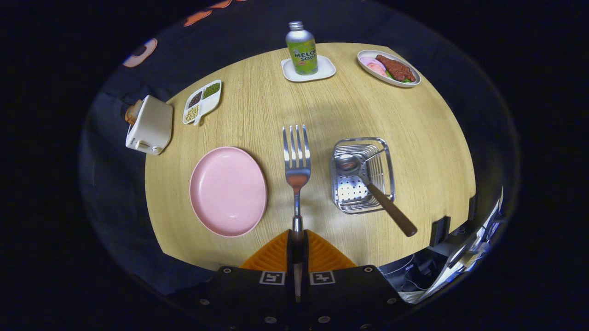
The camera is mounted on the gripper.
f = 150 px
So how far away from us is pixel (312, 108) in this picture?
I'd say 292 millimetres.

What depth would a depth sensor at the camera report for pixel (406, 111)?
Roughly 253 millimetres from the viewpoint.

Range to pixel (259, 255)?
89 millimetres, roughly.

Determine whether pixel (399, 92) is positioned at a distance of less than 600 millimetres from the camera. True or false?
True

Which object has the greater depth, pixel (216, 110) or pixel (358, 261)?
My answer is pixel (216, 110).

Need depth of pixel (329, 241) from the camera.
It's 252 millimetres away.

